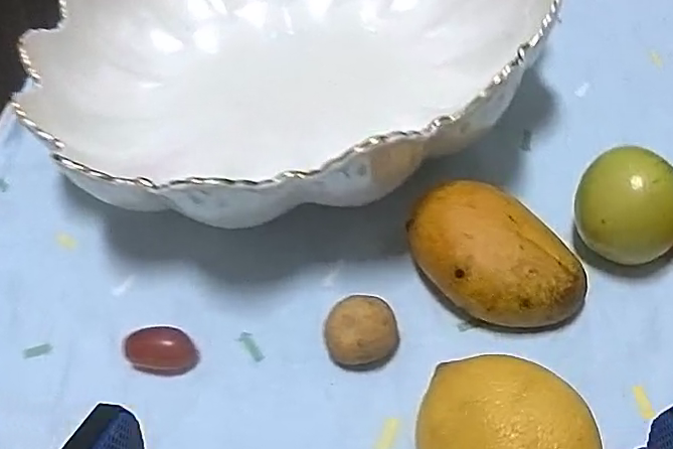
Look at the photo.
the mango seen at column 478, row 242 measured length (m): 0.072
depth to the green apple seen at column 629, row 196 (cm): 22.7
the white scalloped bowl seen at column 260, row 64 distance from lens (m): 0.354
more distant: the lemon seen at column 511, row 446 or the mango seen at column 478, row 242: mango
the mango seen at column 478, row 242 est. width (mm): 47
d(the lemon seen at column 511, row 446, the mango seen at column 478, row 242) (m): 0.087
